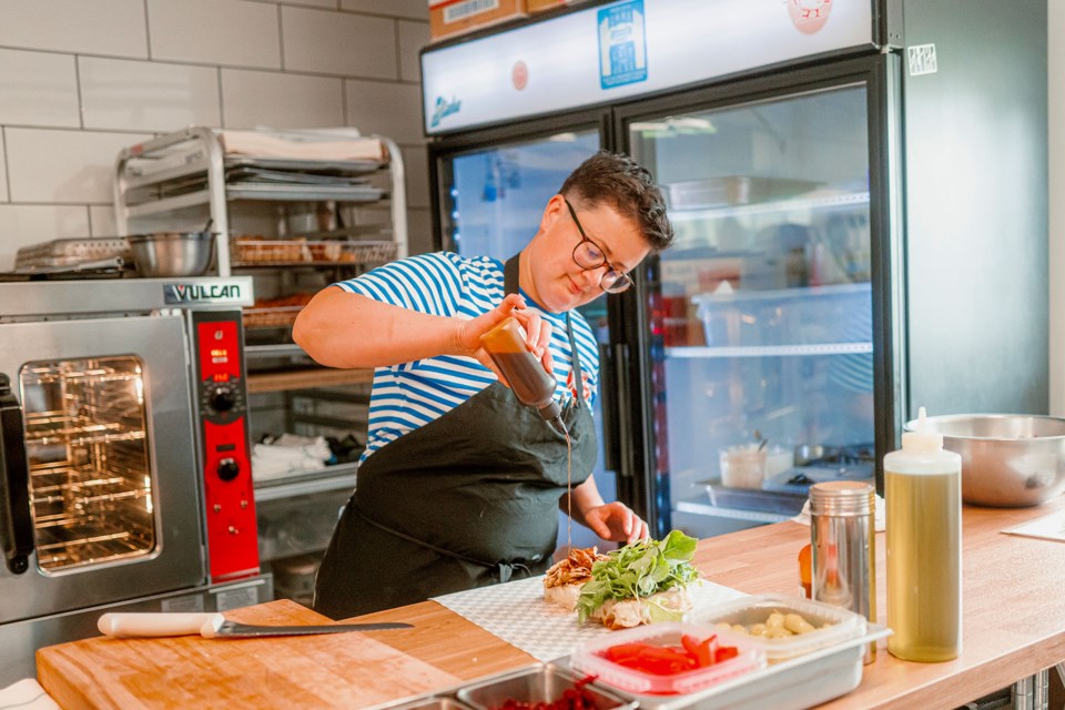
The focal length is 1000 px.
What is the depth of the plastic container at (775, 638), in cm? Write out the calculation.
Edges: (697, 623), (851, 611)
Physical size ≈ 19.5 cm
Size in pixels = √((851 - 697)² + (623 - 611)²) = 154 px
Distance = focal length · physical size / size in pixels = 1000 · 19.5 / 154 = 126.6 cm
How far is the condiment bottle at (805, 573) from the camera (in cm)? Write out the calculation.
Edges: (808, 542), (808, 598)
Physical size ≈ 8.2 cm
Size in pixels = 598 - 542 = 56 px
Distance = focal length · physical size / size in pixels = 1000 · 8.2 / 56 = 146.4 cm
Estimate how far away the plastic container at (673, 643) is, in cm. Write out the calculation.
Edges: (572, 659), (766, 659)
Physical size ≈ 22.8 cm
Size in pixels = 766 - 572 = 194 px
Distance = focal length · physical size / size in pixels = 1000 · 22.8 / 194 = 117.5 cm
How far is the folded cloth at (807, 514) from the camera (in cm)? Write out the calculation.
Edges: (789, 519), (885, 528)
Physical size ≈ 20.5 cm
Size in pixels = √((885 - 789)² + (528 - 519)²) = 96 px
Distance = focal length · physical size / size in pixels = 1000 · 20.5 / 96 = 213.5 cm
